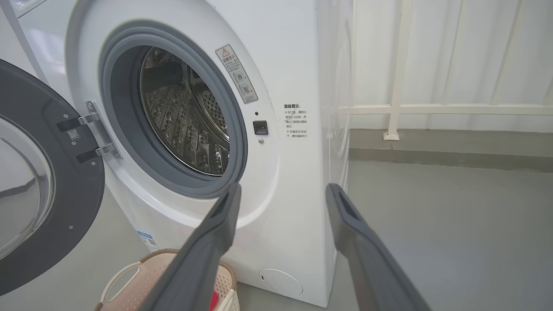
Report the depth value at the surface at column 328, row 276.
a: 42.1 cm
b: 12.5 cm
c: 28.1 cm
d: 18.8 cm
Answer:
a: 42.1 cm
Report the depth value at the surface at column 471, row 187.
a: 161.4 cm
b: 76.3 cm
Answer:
b: 76.3 cm
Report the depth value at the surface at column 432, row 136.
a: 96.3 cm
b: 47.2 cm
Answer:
a: 96.3 cm
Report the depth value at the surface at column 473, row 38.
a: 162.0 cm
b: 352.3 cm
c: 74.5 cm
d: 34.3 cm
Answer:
c: 74.5 cm
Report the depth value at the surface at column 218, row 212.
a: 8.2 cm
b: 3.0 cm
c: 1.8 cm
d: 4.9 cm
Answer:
a: 8.2 cm
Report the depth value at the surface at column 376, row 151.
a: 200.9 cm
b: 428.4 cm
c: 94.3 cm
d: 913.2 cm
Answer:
c: 94.3 cm
